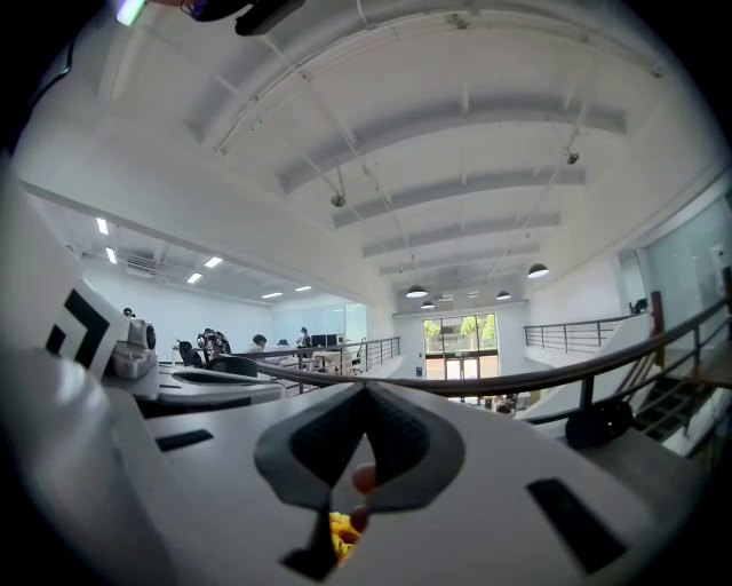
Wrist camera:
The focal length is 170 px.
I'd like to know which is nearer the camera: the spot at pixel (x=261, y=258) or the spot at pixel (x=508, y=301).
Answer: the spot at pixel (x=261, y=258)
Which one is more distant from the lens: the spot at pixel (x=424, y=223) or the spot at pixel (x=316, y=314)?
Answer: the spot at pixel (x=316, y=314)
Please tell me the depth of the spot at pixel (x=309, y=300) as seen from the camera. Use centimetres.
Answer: ~545 cm
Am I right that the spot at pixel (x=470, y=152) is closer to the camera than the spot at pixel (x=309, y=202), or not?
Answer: yes
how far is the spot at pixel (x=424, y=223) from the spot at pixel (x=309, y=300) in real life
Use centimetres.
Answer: ~407 cm
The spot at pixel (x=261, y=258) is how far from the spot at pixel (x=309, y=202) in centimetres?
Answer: ~147 cm
